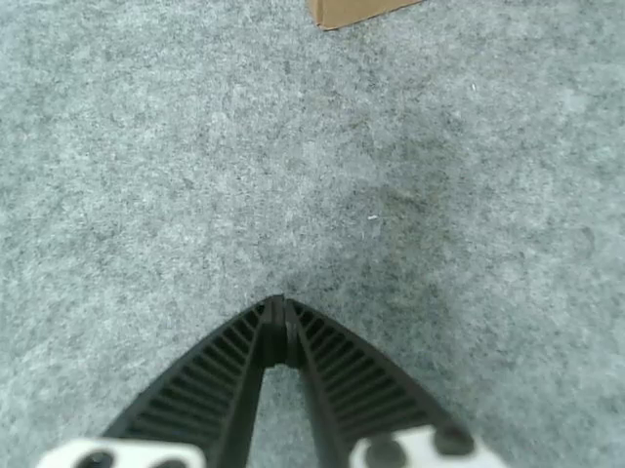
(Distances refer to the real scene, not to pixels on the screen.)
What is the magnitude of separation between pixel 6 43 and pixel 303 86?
0.13 m

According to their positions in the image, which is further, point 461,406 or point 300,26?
point 300,26

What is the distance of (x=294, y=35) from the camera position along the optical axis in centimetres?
18.9

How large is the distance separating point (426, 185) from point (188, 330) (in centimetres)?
10.3

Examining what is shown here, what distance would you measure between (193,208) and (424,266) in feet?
0.29

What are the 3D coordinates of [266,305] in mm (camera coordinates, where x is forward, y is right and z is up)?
(125, -13, -20)

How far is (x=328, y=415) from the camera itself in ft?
0.26

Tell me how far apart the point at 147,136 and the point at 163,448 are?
0.437ft

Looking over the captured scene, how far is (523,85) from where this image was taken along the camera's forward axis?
185 millimetres

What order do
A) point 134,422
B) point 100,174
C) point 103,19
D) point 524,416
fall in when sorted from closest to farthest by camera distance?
1. point 134,422
2. point 524,416
3. point 100,174
4. point 103,19

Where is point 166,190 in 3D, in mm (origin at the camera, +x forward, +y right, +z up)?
(168, -55, 17)

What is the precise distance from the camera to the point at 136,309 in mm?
155

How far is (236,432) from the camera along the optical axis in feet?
0.27

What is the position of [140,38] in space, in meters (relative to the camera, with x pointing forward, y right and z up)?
(0.187, -0.072, 0.083)

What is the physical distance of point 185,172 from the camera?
0.17 meters

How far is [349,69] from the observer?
185mm

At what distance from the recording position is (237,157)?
0.566 ft

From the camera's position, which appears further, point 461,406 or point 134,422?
point 461,406

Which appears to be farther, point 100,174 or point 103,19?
point 103,19

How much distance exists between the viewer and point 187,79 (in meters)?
0.18

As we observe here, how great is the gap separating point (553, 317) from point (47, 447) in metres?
0.18

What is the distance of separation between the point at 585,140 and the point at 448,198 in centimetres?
6.3

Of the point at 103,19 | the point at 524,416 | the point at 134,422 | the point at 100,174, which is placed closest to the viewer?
the point at 134,422
